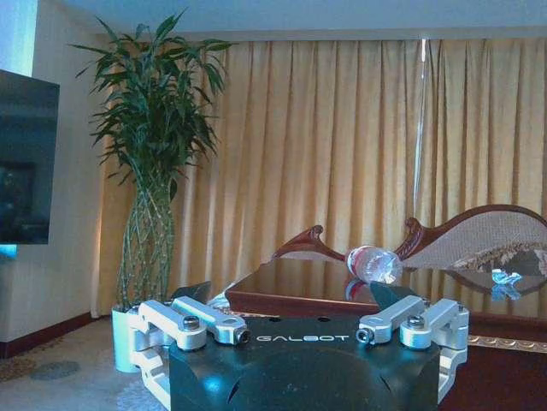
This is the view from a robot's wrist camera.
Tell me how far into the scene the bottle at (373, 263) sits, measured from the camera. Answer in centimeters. 54.4
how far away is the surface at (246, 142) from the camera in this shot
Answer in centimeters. 265.4
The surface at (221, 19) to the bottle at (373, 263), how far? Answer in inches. 93.5
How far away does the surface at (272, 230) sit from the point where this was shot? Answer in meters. 2.605
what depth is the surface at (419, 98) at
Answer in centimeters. 251.5
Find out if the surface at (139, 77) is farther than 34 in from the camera yes
